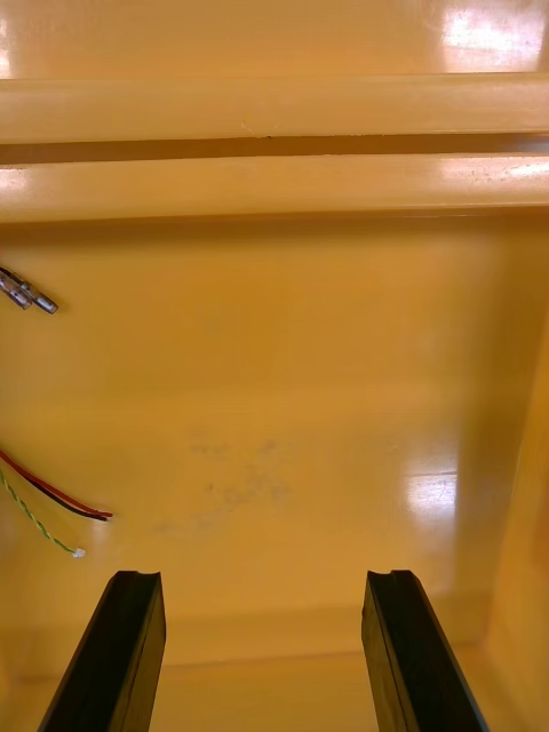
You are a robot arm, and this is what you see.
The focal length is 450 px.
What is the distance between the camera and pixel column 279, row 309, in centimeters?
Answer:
20.7 cm
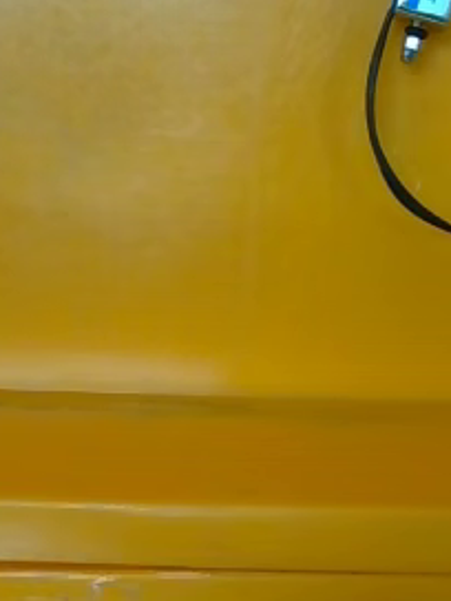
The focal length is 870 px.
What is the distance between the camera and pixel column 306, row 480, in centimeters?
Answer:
19.3 cm
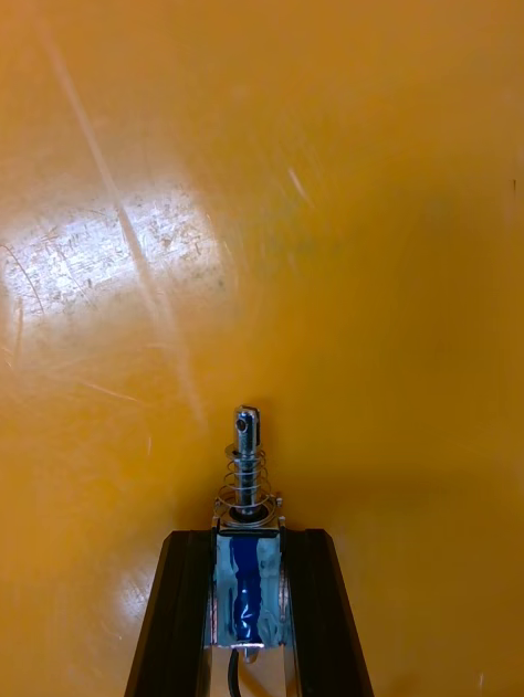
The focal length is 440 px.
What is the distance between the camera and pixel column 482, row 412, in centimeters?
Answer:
9.8 cm
